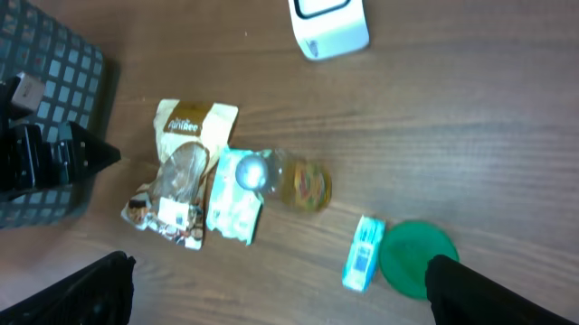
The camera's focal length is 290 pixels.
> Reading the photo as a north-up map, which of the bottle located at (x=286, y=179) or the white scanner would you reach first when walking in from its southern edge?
The bottle
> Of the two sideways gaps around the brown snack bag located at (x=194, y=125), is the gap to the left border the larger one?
No
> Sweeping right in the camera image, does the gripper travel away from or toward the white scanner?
Toward
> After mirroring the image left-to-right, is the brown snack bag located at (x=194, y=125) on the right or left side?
Right
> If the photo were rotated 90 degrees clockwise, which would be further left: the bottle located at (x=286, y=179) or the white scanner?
The bottle
